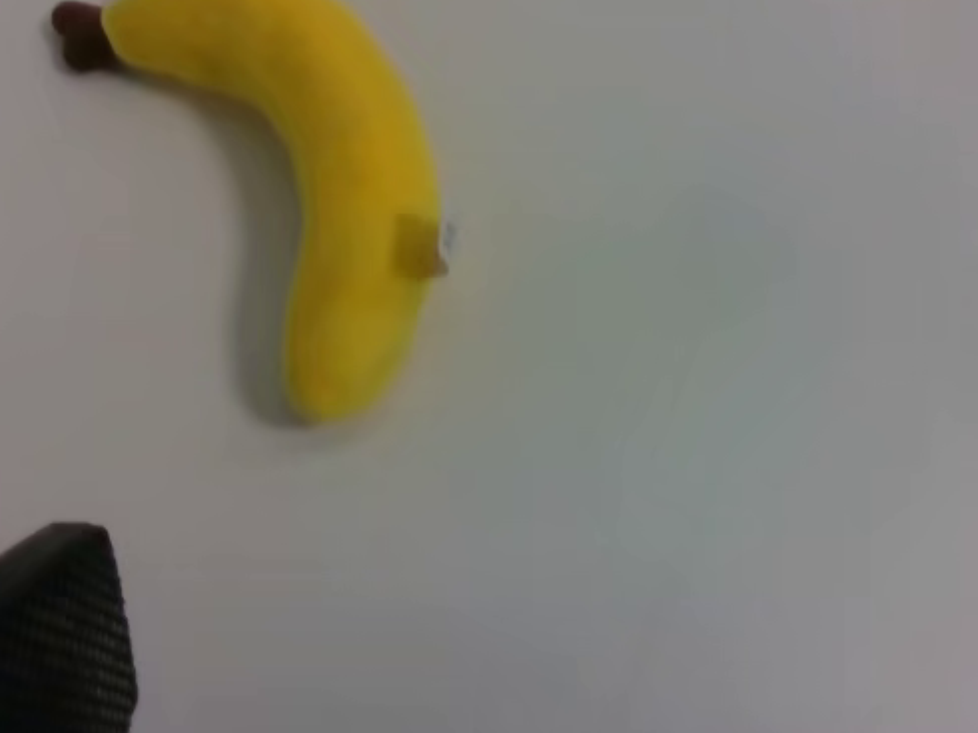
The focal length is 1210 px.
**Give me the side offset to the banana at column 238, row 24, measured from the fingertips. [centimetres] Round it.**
left: 10 cm

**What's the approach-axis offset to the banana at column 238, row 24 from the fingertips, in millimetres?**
about 253 mm

